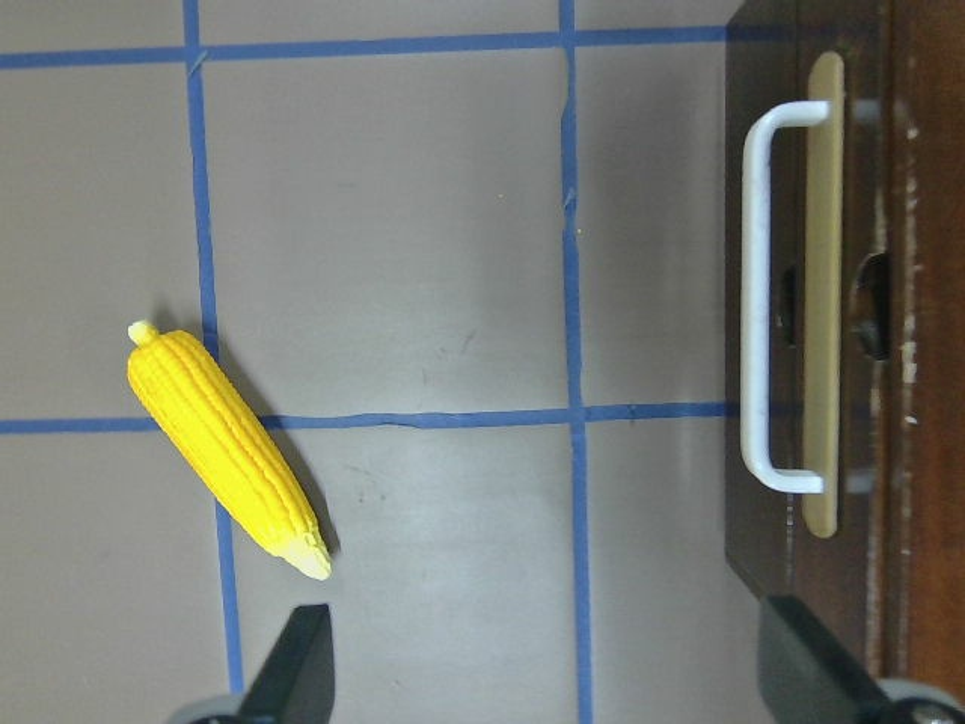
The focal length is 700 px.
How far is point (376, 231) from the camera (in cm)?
45.8
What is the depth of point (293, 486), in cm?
44.7
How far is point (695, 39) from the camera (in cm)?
44.2
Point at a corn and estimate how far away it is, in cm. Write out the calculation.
Pixel: (175, 377)
Opposite edges: (134, 323), (325, 577)
Span in pixels = √((325 − 134)² + (577 − 323)²) = 318 px
Actual span ≈ 20.2 cm
Distance = focal length × actual span / span in pixels = 700 × 20.2 / 318 = 44.5 cm
